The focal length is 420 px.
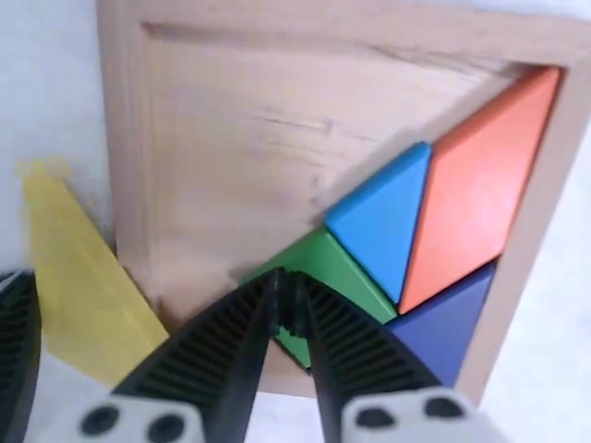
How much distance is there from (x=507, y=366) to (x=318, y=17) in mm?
127

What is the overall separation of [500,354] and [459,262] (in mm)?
46

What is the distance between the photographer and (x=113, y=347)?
134 mm

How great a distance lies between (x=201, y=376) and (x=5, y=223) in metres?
0.086

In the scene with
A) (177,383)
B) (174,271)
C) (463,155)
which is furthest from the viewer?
(174,271)

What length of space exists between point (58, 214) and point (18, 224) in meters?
0.017

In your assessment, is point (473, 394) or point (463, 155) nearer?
point (463, 155)

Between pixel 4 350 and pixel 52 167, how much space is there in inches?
2.13

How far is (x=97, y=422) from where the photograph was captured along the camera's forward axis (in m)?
0.072

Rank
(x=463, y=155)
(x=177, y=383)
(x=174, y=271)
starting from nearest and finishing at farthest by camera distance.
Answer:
1. (x=177, y=383)
2. (x=463, y=155)
3. (x=174, y=271)

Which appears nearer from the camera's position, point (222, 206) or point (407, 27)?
point (407, 27)

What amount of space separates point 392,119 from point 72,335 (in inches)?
4.75

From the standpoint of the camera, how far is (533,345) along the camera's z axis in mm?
140

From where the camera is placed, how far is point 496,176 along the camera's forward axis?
0.110 m

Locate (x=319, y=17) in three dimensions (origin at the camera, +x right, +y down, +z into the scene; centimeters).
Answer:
(0.3, -4.7, 9.7)

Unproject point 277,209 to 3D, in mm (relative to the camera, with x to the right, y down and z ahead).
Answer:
(-8, -4, 122)

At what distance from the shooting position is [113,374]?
0.455 ft

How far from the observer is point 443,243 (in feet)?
0.383

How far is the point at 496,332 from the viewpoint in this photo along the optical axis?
0.424ft

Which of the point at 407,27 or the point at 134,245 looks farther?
the point at 134,245

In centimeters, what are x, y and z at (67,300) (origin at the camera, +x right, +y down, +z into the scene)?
(-7.4, 2.4, 13.0)

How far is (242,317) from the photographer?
101 mm

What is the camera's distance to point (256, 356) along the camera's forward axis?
0.341 ft
